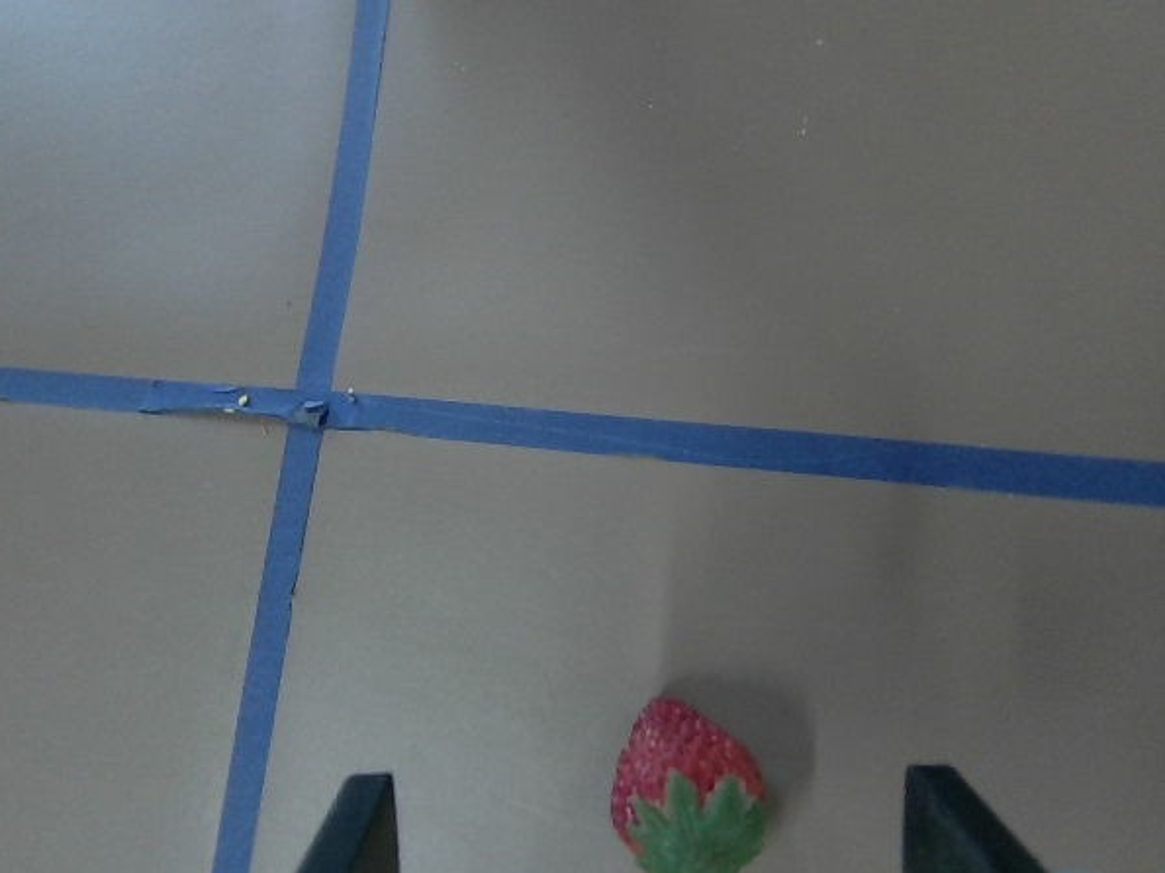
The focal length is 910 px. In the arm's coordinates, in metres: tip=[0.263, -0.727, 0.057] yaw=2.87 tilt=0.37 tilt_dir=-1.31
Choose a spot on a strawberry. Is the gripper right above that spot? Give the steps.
Strawberry: pixel (688, 787)
Going straight down, the gripper lands at: (662, 781)
Gap right in the image ≈ 0.004 m
Gap up in the image ≈ -0.001 m
Image right, in the arm's axes = (cos(yaw), sin(yaw)) = (cos(2.87), sin(2.87)) = (-0.963, 0.268)
Image up, in the arm's axes = (-sin(yaw), cos(yaw)) = (-0.268, -0.963)
Move = gap right × image right + gap up × image up = 0.004 × (-0.963, 0.268) + (-0.001) × (-0.268, -0.963) = (-0.004, 0.002) m
Goal = tip + move = (0.263, -0.727) + (-0.004, 0.002) = (0.259, -0.725) m
Distance to move = √((-0.004)² + 0.002²) = 0.004 m
Lined up (within 0.02 m)? 0.004 < 0.02, so yes
